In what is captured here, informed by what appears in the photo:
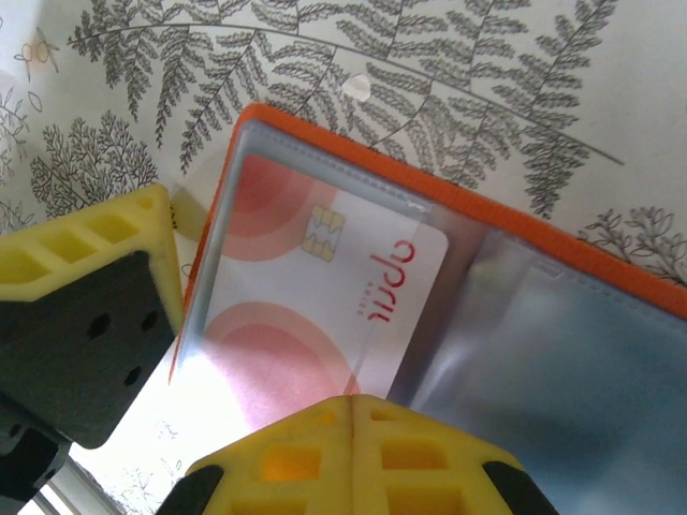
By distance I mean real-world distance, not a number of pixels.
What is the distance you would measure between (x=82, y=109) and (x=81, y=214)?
0.064 meters

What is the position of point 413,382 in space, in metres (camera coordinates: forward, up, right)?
(0.102, -0.030, 0.016)

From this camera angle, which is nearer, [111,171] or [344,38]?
[344,38]

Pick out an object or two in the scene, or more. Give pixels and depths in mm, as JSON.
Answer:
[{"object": "card holder", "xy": [558, 366], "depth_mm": 86}, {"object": "credit card", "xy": [344, 269], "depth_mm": 106}]

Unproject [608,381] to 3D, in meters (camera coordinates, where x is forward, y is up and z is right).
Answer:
(0.083, -0.025, 0.052)

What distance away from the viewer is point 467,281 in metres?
0.092

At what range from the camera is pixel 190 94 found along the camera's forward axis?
12.0cm

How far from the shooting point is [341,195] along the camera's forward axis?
0.337 ft

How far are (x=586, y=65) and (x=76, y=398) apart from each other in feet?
0.410

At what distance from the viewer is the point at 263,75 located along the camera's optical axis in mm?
108

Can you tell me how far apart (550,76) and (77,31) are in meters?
0.145

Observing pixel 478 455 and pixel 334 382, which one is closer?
pixel 478 455

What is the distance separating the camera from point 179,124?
0.405ft

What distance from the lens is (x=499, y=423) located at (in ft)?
0.308

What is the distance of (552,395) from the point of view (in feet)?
0.289

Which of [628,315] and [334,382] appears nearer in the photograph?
[628,315]

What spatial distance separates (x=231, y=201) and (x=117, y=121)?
53 mm

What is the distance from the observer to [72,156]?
0.483ft
